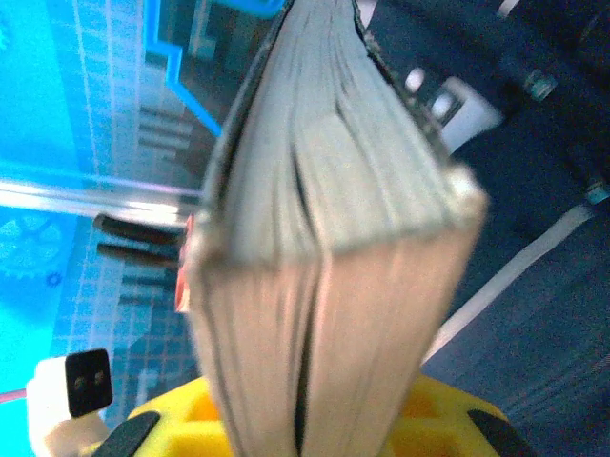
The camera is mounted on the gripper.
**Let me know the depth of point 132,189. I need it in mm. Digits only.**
806

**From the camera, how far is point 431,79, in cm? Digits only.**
28.7

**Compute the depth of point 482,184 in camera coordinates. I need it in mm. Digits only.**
236

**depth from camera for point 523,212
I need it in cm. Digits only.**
20.7

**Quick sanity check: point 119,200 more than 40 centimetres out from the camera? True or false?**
True

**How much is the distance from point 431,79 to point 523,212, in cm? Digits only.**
13.6

